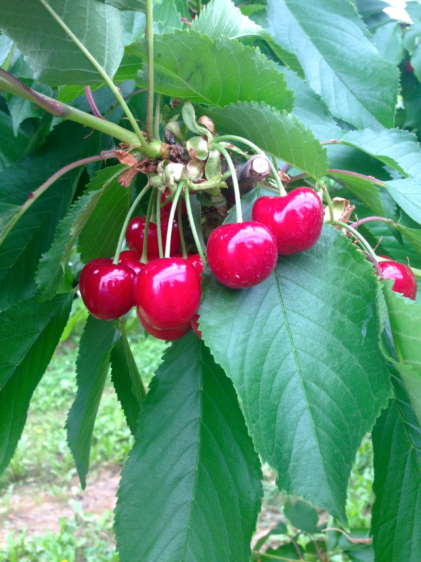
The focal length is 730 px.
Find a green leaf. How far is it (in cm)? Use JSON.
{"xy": [305, 362], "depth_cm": 23.8}
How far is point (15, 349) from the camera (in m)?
0.313
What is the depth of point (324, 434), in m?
0.232
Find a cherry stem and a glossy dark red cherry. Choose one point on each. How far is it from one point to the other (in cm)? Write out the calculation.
Cherry stem: pixel (126, 223), depth ≈ 28.0 cm
Glossy dark red cherry: pixel (292, 219), depth ≈ 24.1 cm
Offset in the image plane ≈ 5.9 cm
Depth offset = 28.0 - 24.1 = 3.9 cm
Distance = √(offset in the image plane² + depth offset²) = √(5.9² + 3.9²) = 7.1 cm
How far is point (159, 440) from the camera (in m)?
0.293
